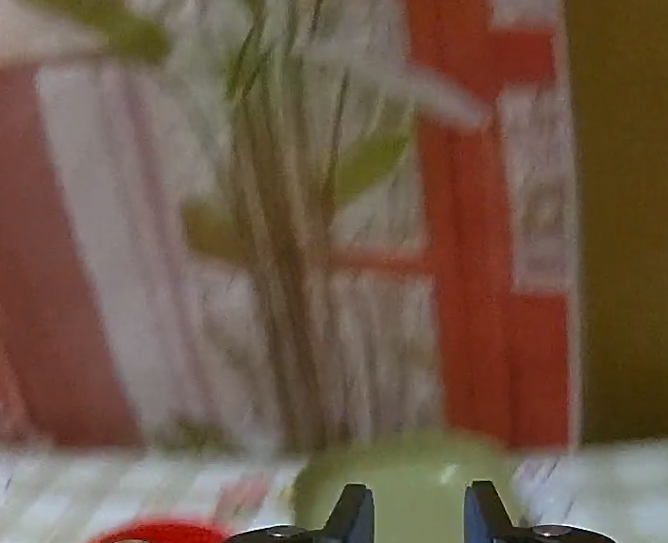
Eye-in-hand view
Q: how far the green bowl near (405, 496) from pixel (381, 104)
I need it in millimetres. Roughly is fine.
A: 285
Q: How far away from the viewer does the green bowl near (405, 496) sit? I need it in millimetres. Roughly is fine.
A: 492
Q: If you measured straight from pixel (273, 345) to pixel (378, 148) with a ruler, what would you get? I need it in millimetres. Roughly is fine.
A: 190
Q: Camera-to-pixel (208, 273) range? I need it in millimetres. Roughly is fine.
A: 578
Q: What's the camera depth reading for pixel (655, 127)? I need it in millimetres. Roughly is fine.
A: 499
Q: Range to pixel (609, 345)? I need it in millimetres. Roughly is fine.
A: 557
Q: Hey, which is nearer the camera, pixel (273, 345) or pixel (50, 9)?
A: pixel (50, 9)
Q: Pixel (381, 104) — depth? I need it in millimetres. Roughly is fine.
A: 505
